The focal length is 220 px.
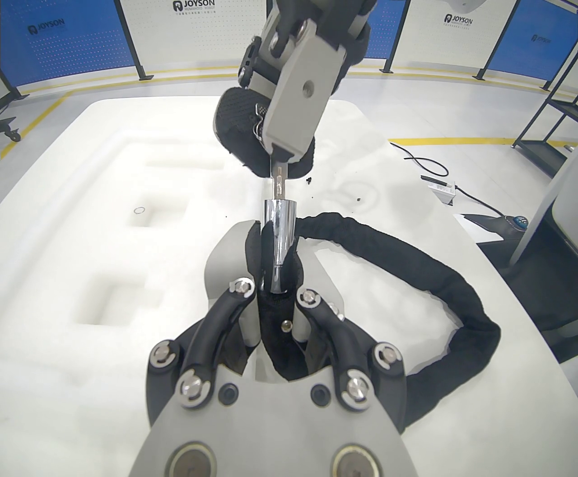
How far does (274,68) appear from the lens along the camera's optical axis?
125mm

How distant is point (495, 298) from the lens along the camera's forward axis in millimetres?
208

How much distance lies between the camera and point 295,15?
0.081 metres

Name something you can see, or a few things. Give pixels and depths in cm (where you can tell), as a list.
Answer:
- key [279, 176]
- chrome lock cylinder [279, 240]: 11.6 cm

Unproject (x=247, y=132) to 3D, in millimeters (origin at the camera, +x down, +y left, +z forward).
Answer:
(-51, 14, 100)

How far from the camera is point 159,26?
2071 millimetres

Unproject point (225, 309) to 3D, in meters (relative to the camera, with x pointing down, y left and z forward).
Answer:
(0.024, 0.019, 0.078)

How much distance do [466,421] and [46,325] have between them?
1.007 ft

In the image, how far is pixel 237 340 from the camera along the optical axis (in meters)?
0.085

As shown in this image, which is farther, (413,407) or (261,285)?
(413,407)

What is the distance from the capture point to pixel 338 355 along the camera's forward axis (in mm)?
66

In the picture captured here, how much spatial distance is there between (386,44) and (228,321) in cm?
381.4

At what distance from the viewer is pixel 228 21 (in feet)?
7.058

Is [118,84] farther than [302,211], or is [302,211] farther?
[118,84]

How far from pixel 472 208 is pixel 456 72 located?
10.797ft

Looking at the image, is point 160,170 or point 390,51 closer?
point 160,170

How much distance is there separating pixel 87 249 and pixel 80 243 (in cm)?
1.2

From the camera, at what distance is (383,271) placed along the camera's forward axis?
0.727 ft
